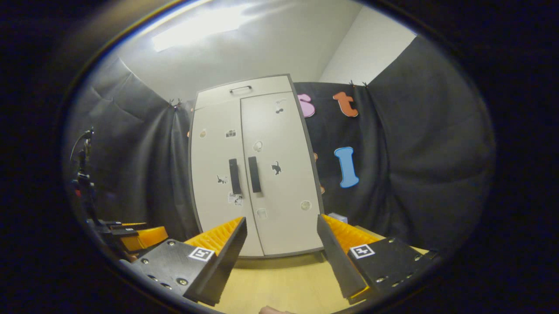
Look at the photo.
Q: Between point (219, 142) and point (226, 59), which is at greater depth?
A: Point (226, 59).
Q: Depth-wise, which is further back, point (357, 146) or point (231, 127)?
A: It would be point (357, 146).
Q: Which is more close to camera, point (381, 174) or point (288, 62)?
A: Point (381, 174) is closer.
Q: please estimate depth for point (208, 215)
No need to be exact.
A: Roughly 49 centimetres from the viewpoint.
